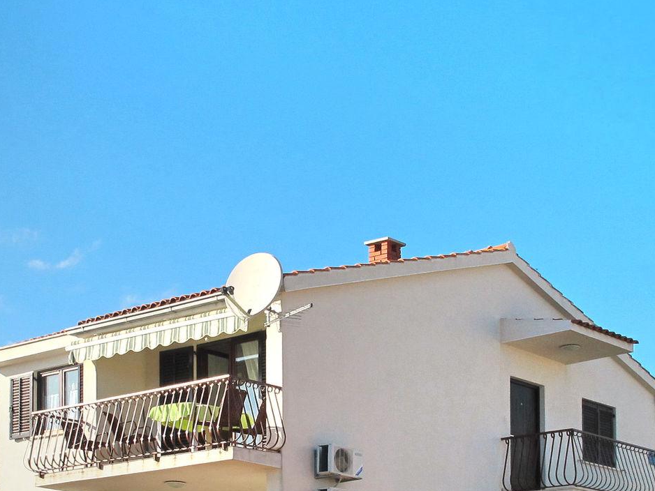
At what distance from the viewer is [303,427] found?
19.9 meters

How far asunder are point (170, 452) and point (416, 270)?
5188 mm

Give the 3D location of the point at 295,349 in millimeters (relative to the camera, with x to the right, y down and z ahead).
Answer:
(-493, 1583, 20001)

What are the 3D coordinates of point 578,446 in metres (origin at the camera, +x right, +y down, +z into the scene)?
(4.53, 3.64, 24.07)

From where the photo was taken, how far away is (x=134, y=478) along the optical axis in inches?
820

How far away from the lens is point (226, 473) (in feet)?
66.1

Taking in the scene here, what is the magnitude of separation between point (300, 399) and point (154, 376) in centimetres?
431

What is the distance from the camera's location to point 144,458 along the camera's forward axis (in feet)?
66.3

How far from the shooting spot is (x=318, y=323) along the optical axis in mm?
20496

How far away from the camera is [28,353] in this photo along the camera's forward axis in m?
24.7

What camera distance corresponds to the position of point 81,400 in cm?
2327

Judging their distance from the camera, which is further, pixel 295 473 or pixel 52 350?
pixel 52 350

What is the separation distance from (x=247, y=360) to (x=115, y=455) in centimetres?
280

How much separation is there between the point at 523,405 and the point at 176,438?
7175 mm

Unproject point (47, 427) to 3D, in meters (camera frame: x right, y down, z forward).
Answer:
(-5.07, 3.31, 23.73)

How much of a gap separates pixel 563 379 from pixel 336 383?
22.0 feet

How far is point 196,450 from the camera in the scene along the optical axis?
19.5 m

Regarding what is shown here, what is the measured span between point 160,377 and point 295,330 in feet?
13.8

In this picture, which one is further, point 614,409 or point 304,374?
point 614,409

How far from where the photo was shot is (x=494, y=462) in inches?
916
